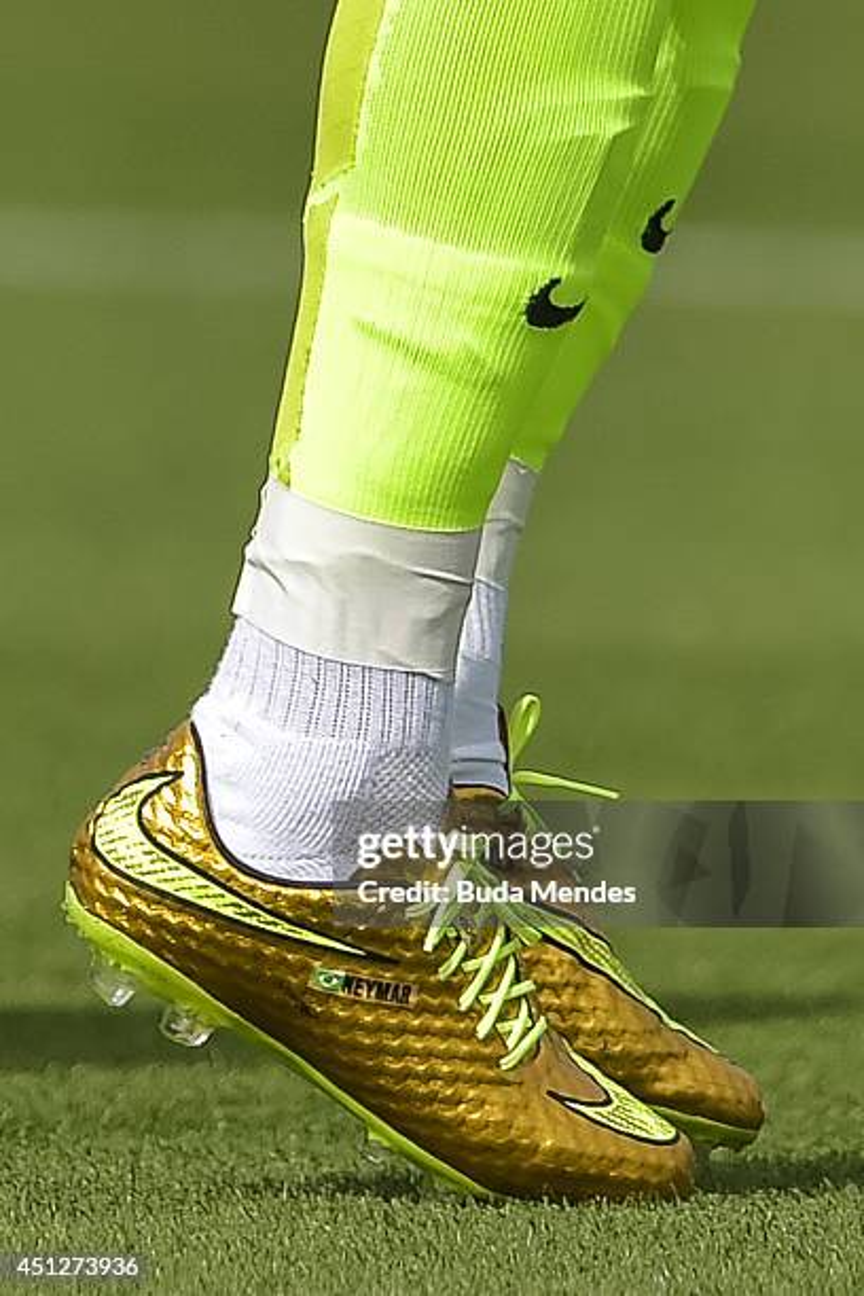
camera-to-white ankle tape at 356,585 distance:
1.78 m
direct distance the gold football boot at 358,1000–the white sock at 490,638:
0.21 m
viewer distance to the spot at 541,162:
1.76 m
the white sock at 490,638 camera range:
1.97 m
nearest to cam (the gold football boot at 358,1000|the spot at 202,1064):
the gold football boot at 358,1000
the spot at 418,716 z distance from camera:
1.81 m
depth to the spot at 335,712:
1.81 m
